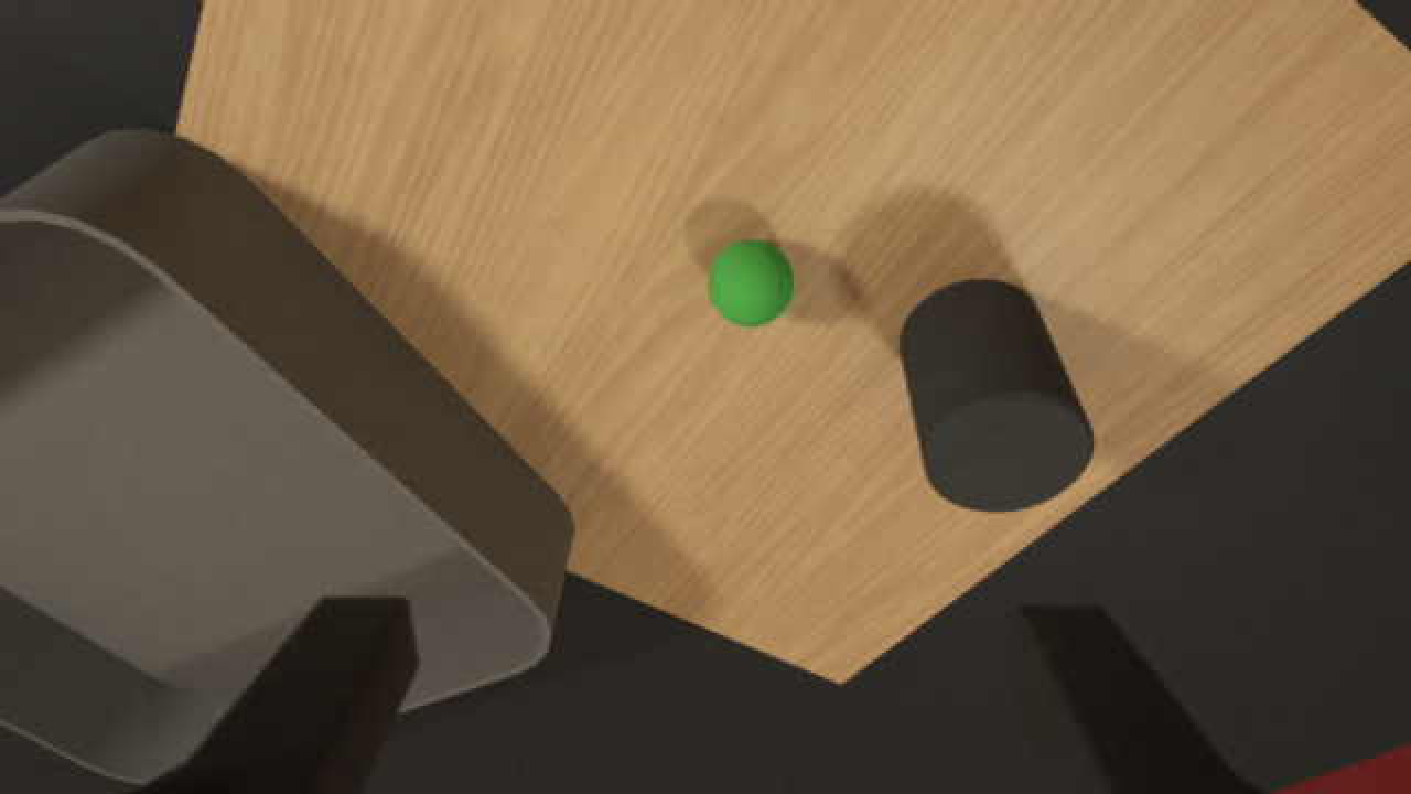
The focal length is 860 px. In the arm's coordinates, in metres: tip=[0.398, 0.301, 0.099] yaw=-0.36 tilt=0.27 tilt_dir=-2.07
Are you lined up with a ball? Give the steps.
Ball: pixel (750, 283)
Spot straight below the gripper: (740, 89)
Error right in the image ≈ 0.004 m
Error up in the image ≈ -0.045 m
Image right, in the arm's axes = (cos(yaw), sin(yaw)) = (cos(-0.36), sin(-0.36)) = (0.936, -0.352)
Image up, in the arm's axes = (-sin(yaw), cos(yaw)) = (0.352, 0.936)
Move = error right × image right + error up × image up = 0.004 × (0.936, -0.352) + (-0.045) × (0.352, 0.936) = (-0.012, -0.044) m
Target = tip + move = (0.398, 0.301) + (-0.012, -0.044) = (0.386, 0.257) m
Distance to move = √((-0.012)² + (-0.044)²) = 0.046 m
Lined up (within 0.02 m)? 0.046 ≥ 0.02, so no
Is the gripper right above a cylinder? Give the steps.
Cylinder: pixel (991, 398)
Spot straight below the gripper: (740, 89)
Error right in the image ≈ 0.065 m
Error up in the image ≈ -0.057 m
Image right, in the arm's axes = (cos(yaw), sin(yaw)) = (cos(-0.36), sin(-0.36)) = (0.936, -0.352)
Image up, in the arm's axes = (-sin(yaw), cos(yaw)) = (0.352, 0.936)
Move = error right × image right + error up × image up = 0.065 × (0.936, -0.352) + (-0.057) × (0.352, 0.936) = (0.041, -0.076) m
Target = tip + move = (0.398, 0.301) + (0.041, -0.076) = (0.439, 0.225) m
Distance to move = √(0.041² + (-0.076)²) = 0.086 m
Lined up (within 0.02 m)? 0.086 ≥ 0.02, so no
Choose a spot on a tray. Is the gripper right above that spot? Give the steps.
Tray: pixel (223, 473)
Spot straight below the gripper: (740, 89)
Error right in the image ≈ -0.191 m
Error up in the image ≈ -0.147 m
Image right, in the arm's axes = (cos(yaw), sin(yaw)) = (cos(-0.36), sin(-0.36)) = (0.936, -0.352)
Image up, in the arm's axes = (-sin(yaw), cos(yaw)) = (0.352, 0.936)
Move = error right × image right + error up × image up = -0.191 × (0.936, -0.352) + (-0.147) × (0.352, 0.936) = (-0.231, -0.070) m
Target = tip + move = (0.398, 0.301) + (-0.231, -0.070) = (0.167, 0.231) m
Distance to move = √((-0.231)² + (-0.070)²) = 0.241 m
Lined up (within 0.02 m)? 0.241 ≥ 0.02, so no
